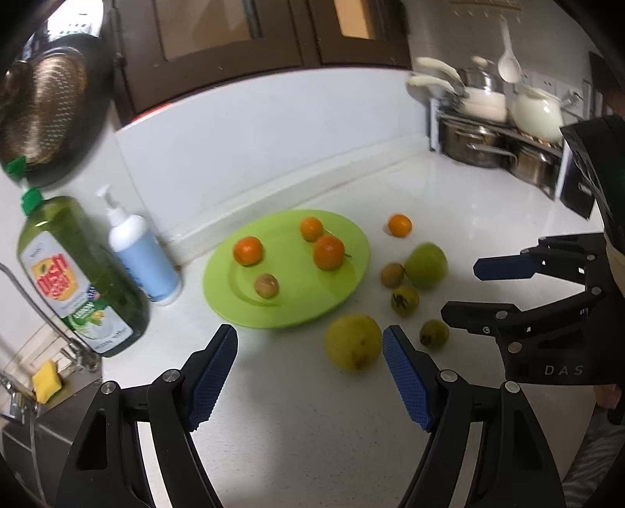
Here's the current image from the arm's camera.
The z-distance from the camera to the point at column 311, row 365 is 0.209 meters.
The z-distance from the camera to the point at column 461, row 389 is 0.062 meters.
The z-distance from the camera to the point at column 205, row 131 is 0.294 meters.
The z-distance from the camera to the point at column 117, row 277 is 0.235 meters.
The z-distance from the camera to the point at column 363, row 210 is 0.391 meters.
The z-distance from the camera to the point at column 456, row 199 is 0.378 meters.
